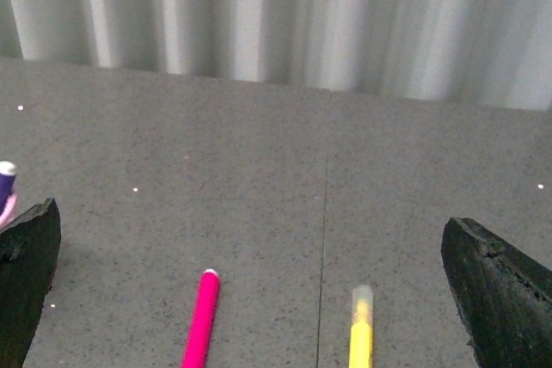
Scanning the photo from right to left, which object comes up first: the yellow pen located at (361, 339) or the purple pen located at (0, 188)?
the yellow pen

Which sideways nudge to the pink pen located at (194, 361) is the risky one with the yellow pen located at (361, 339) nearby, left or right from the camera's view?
right

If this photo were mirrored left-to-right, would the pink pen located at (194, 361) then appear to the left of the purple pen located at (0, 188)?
yes

